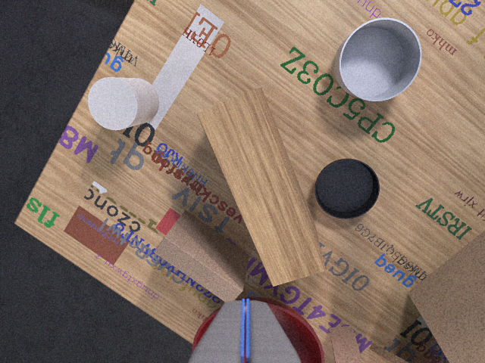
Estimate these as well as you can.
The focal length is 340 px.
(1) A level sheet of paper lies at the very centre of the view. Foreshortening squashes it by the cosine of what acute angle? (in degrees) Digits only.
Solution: 18
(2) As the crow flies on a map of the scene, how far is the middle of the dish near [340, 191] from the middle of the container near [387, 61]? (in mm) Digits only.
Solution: 110
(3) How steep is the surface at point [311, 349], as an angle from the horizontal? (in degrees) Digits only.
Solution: 58
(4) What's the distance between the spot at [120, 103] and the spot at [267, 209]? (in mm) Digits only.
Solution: 145
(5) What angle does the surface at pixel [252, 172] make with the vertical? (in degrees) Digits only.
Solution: 90
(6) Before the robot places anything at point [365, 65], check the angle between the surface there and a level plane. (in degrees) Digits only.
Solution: 0
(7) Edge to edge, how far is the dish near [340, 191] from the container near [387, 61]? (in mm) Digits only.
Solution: 52
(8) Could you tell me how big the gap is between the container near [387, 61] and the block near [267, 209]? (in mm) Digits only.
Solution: 62
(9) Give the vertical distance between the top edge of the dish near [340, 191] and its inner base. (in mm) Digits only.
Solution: 11
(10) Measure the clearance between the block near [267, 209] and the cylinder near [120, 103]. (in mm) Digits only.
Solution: 57
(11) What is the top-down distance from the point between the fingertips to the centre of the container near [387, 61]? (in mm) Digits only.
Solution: 112
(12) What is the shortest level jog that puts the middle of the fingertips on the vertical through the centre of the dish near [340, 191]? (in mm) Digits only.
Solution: 76
